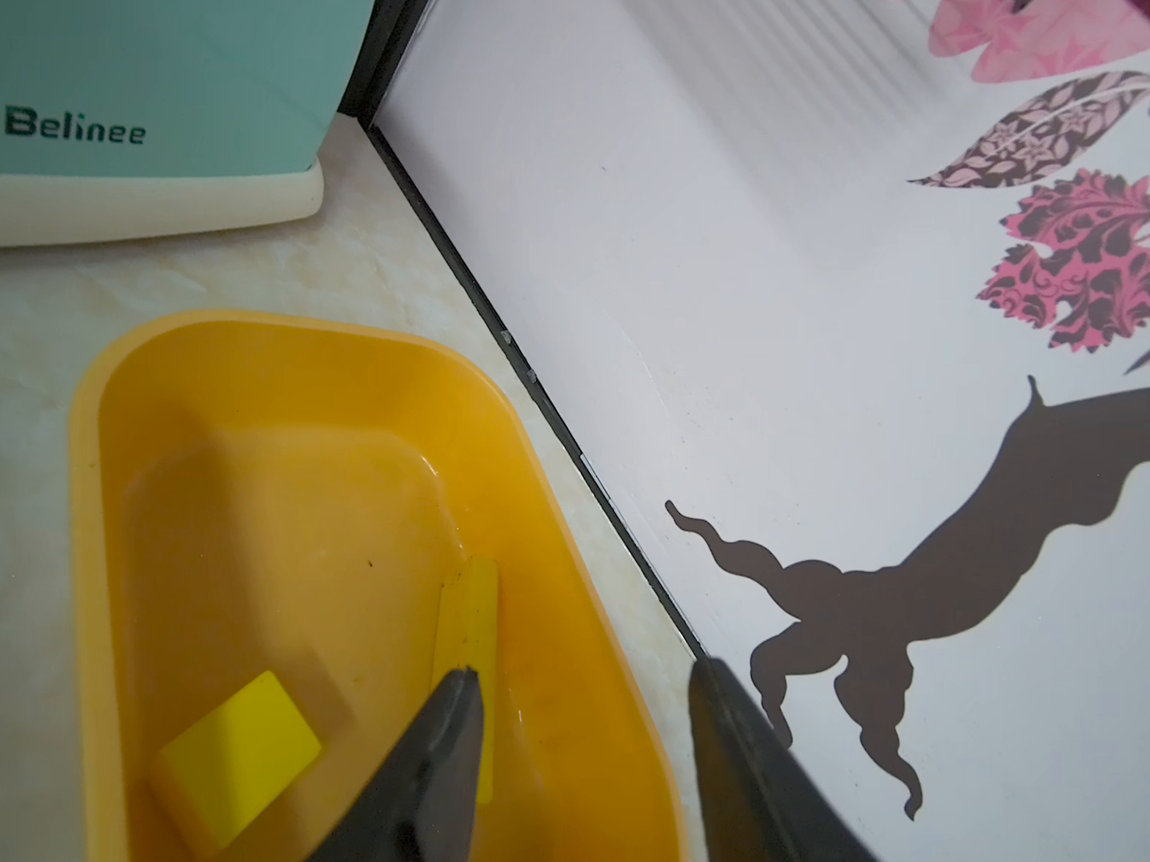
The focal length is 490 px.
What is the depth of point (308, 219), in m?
0.33
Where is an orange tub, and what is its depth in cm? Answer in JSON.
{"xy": [297, 460], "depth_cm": 23.0}
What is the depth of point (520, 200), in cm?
42.2
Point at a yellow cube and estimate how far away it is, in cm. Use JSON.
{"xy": [244, 751], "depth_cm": 14.3}
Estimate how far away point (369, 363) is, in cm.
23.3
